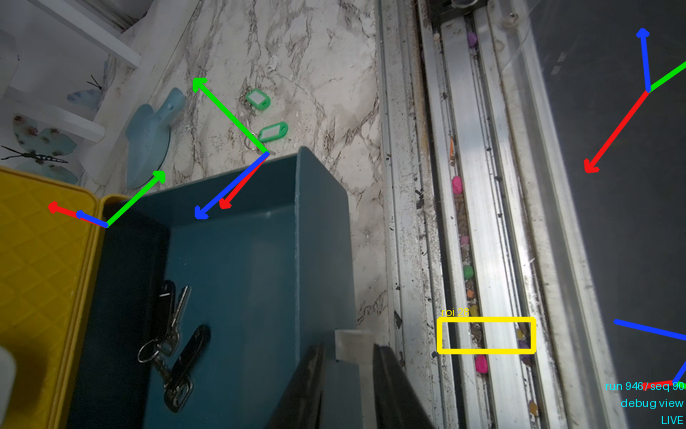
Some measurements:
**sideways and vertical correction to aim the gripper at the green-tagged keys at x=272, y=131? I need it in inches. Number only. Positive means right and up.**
[-3.8, 1.6]

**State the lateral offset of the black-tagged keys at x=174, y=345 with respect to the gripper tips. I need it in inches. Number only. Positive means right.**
-5.6

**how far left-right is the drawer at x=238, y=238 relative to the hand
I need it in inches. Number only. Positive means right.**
-3.6

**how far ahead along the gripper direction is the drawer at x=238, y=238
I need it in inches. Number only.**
4.5

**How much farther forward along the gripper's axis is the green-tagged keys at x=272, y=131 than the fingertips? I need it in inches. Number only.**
10.4

